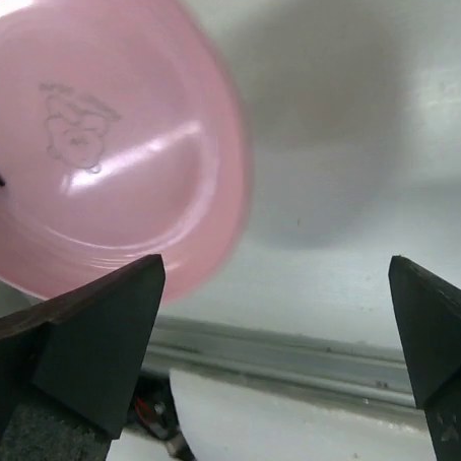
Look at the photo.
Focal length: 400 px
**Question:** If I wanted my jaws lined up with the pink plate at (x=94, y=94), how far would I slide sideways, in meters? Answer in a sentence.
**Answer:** With respect to the gripper tips, the lateral displacement of the pink plate at (x=94, y=94) is 0.086m left.

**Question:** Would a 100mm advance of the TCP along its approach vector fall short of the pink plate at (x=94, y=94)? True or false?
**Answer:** False

